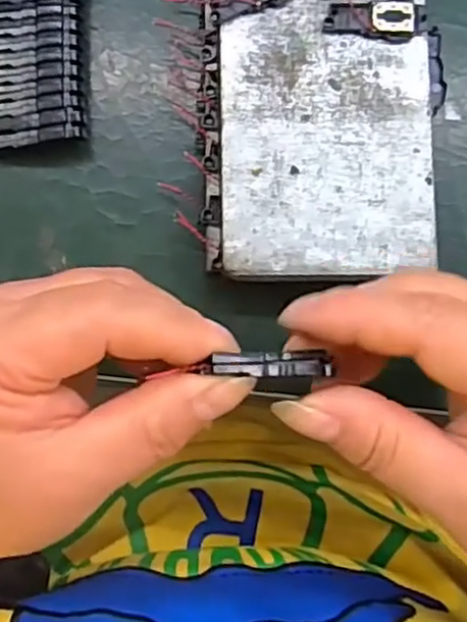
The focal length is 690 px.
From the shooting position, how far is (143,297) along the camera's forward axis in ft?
0.61

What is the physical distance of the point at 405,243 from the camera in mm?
254

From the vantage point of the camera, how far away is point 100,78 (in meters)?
0.28

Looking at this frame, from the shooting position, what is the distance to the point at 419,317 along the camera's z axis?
0.599 feet

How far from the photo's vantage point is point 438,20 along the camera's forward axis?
0.28 meters

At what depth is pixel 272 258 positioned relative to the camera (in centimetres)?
25.3

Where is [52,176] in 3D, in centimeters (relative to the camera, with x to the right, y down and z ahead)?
(-7.4, -5.5, 27.4)

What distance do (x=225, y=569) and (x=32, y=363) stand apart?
139 mm

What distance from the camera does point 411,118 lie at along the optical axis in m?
0.25

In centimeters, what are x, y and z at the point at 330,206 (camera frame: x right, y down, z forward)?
(3.6, -3.9, 25.3)

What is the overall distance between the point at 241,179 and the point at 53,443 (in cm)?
11.6

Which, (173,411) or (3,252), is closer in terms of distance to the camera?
(173,411)

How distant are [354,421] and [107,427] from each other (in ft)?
0.22

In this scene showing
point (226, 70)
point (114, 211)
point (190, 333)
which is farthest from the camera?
point (114, 211)

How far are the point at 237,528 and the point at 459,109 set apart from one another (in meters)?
0.20

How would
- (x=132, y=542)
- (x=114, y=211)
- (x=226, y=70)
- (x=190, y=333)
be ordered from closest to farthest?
(x=190, y=333) < (x=226, y=70) < (x=114, y=211) < (x=132, y=542)

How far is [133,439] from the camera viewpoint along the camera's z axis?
190mm

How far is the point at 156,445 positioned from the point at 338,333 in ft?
0.19

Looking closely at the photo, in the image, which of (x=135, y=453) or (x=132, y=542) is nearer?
(x=135, y=453)

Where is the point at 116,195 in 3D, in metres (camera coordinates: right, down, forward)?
(-0.048, -0.048, 0.277)

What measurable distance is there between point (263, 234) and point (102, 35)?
0.369ft

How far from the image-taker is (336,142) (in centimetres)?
25.3

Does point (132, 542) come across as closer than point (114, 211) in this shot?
No
